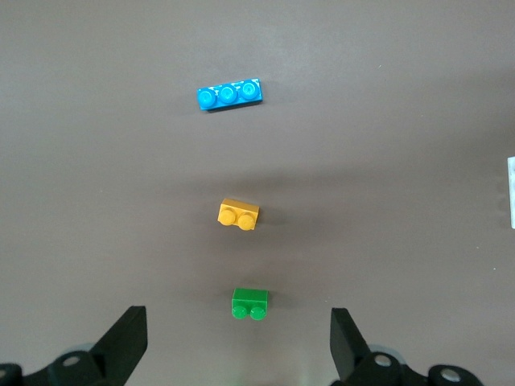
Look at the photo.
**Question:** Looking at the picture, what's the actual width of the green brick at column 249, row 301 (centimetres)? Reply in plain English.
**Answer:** Edge to edge, the green brick at column 249, row 301 spans 6.2 centimeters.

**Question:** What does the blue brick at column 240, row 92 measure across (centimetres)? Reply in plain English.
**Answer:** A gripper closing on the blue brick at column 240, row 92 needs an opening of about 3.0 centimeters.

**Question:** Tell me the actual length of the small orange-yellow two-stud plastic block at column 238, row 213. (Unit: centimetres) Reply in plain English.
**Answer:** The real-world length of the small orange-yellow two-stud plastic block at column 238, row 213 comes to approximately 6.0 centimeters.

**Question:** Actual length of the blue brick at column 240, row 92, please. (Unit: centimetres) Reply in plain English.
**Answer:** From one end to the other, the blue brick at column 240, row 92 is roughly 9.3 centimeters.

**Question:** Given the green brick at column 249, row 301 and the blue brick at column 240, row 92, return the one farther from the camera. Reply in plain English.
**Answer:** Comparing how far the green brick at column 249, row 301 and the blue brick at column 240, row 92 are from the camera, the farther is the green brick.

